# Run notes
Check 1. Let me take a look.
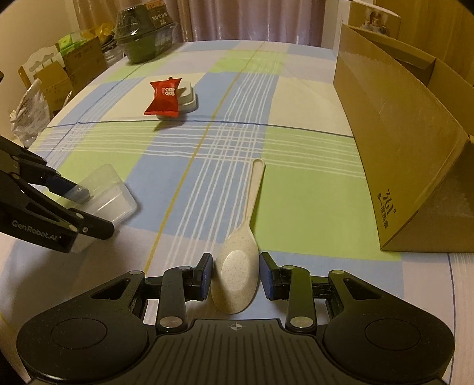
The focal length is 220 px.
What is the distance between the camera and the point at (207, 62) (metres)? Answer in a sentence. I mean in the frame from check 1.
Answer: The distance between the lens and the point at (207, 62) is 0.446 m.
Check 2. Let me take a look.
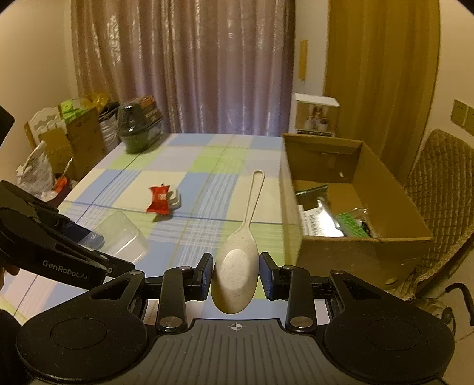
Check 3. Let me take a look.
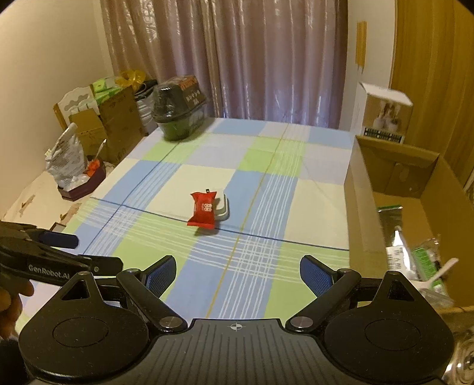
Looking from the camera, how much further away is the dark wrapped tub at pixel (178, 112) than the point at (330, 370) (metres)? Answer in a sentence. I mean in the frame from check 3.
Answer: The depth of the dark wrapped tub at pixel (178, 112) exceeds that of the point at (330, 370) by 0.551 m.
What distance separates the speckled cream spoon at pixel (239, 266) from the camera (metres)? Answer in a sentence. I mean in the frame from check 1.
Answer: Seen from the camera, the speckled cream spoon at pixel (239, 266) lies at a depth of 0.134 m.
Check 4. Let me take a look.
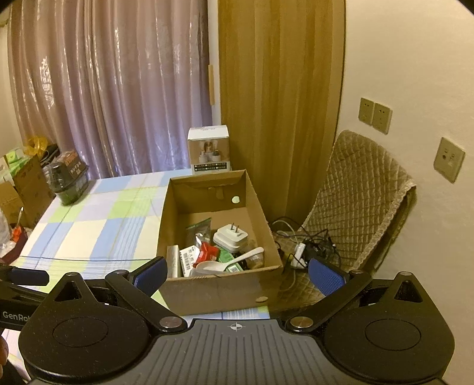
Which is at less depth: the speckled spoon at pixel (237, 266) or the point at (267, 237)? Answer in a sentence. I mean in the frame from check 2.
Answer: In the comparison between the speckled spoon at pixel (237, 266) and the point at (267, 237), the closer to the camera is the speckled spoon at pixel (237, 266).
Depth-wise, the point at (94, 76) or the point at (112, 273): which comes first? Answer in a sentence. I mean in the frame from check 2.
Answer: Between the point at (94, 76) and the point at (112, 273), the one more in the foreground is the point at (112, 273).
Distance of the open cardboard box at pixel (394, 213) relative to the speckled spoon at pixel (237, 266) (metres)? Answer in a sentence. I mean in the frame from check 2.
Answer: Taking depth into account, the speckled spoon at pixel (237, 266) and the open cardboard box at pixel (394, 213) are 0.357 m apart.
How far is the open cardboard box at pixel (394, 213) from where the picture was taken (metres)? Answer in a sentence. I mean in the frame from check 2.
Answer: Measured from the camera, the open cardboard box at pixel (394, 213) is 0.338 m away.
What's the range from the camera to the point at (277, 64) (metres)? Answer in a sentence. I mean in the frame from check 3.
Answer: Measured from the camera, the point at (277, 64) is 1.298 m away.
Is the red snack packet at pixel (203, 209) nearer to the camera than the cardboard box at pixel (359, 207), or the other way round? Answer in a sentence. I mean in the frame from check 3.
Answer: Looking at the cardboard box at pixel (359, 207) and the red snack packet at pixel (203, 209), what sits nearer the lens is the cardboard box.
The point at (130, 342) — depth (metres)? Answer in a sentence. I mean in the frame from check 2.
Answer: The point at (130, 342) is at a depth of 0.043 m.
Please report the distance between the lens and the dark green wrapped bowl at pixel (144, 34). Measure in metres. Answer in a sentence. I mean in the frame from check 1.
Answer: Judging by eye, the dark green wrapped bowl at pixel (144, 34) is 0.427 m from the camera.
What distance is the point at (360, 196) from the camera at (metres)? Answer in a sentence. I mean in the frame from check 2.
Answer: The point at (360, 196) lies at roughly 0.500 m from the camera.
